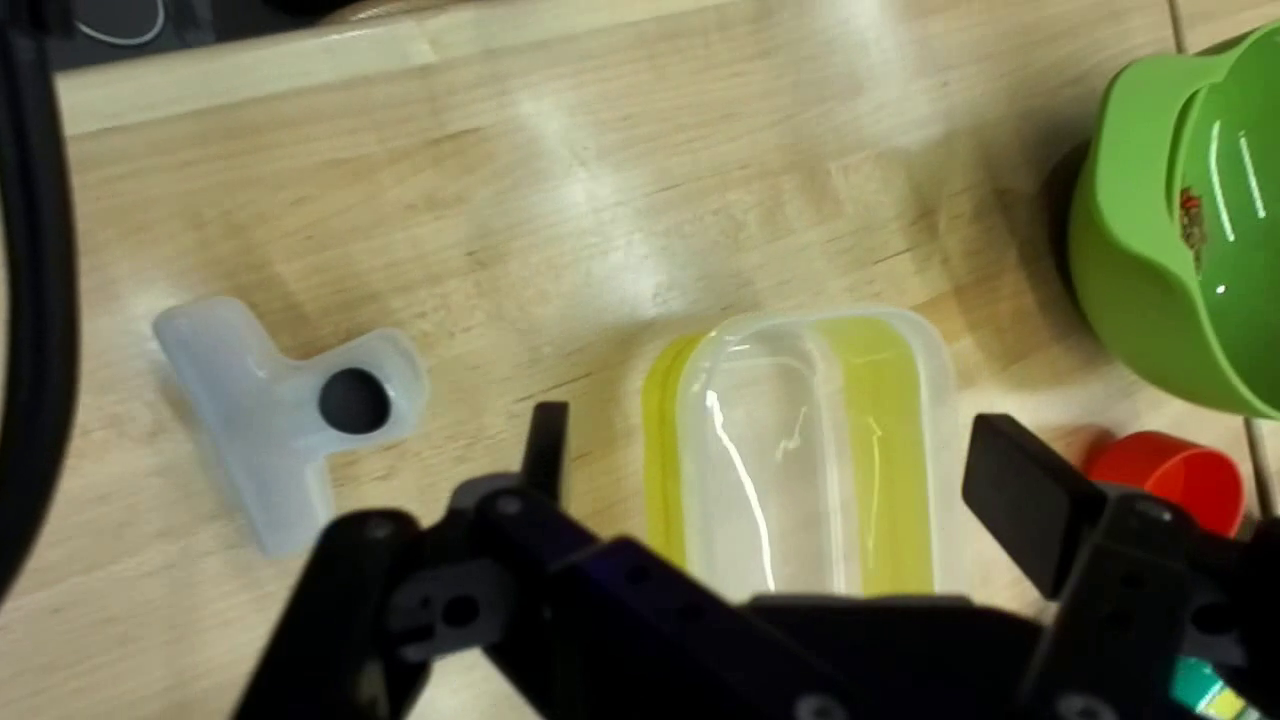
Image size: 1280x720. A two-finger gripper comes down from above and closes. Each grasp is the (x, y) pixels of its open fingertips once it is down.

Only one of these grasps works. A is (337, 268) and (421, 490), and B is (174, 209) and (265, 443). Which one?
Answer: A

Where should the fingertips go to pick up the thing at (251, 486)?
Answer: [[361, 306], [389, 463]]

